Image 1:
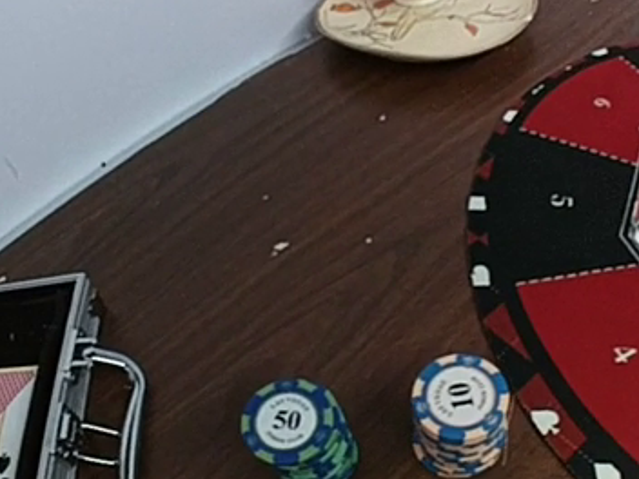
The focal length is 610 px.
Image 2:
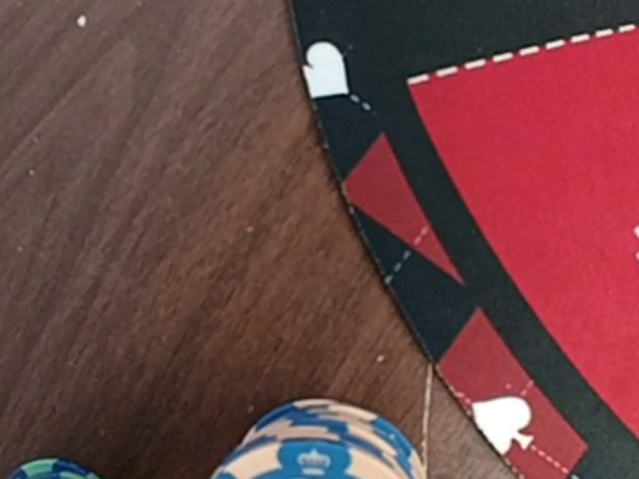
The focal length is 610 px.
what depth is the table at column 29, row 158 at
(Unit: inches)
6.1
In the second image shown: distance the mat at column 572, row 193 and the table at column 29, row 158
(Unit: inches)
5.6
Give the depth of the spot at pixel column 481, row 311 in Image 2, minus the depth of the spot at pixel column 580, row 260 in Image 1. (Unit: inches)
-7.7
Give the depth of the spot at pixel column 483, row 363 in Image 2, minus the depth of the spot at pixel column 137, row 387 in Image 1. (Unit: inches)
-7.2
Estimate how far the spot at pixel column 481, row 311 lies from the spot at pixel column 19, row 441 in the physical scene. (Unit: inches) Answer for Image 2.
4.8
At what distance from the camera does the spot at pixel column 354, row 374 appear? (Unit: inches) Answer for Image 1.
12.3
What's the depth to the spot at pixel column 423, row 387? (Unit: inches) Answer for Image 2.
5.4
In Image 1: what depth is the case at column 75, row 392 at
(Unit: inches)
12.5
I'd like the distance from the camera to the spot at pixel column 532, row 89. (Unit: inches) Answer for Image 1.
17.5
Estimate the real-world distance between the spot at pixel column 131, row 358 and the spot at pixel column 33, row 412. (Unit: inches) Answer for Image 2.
1.3
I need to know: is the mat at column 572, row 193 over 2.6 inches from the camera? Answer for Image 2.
Yes
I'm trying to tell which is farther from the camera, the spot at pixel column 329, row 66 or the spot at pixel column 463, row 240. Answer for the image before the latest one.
spot at pixel column 329, row 66
